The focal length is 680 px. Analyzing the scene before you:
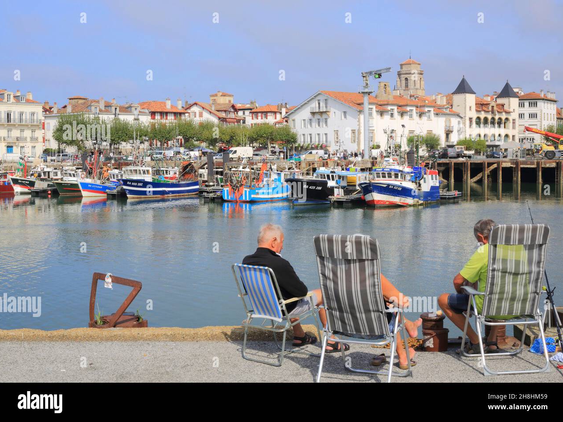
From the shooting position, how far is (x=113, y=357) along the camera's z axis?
6.68 meters

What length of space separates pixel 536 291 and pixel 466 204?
44161 millimetres

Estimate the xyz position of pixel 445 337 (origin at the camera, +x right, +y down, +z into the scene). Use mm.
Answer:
(1680, 1298, 6927)

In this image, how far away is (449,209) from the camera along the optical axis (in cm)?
4614

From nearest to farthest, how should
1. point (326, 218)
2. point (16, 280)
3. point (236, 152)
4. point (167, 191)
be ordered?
point (16, 280), point (326, 218), point (167, 191), point (236, 152)

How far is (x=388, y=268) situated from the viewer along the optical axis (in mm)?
22822

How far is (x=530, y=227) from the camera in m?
6.11

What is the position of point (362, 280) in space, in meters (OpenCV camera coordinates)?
(0.72, 0.62, 5.99)

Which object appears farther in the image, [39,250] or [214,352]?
[39,250]

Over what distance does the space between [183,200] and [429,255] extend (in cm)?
3324

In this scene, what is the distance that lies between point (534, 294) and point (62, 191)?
57861 millimetres

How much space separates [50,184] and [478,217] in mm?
39826

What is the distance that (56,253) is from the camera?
26765mm

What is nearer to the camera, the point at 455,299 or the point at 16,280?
the point at 455,299

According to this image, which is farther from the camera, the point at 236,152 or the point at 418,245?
the point at 236,152

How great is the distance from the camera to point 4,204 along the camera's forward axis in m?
51.4

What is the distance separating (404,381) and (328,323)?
870 millimetres

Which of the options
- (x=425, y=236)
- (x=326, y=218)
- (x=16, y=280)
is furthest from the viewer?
(x=326, y=218)

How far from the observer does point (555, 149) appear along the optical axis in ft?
251

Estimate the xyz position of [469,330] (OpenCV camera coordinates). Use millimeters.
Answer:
(1893, 1205, 6833)

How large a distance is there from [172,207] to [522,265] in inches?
1752

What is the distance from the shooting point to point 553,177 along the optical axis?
73.6m

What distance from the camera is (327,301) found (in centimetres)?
625
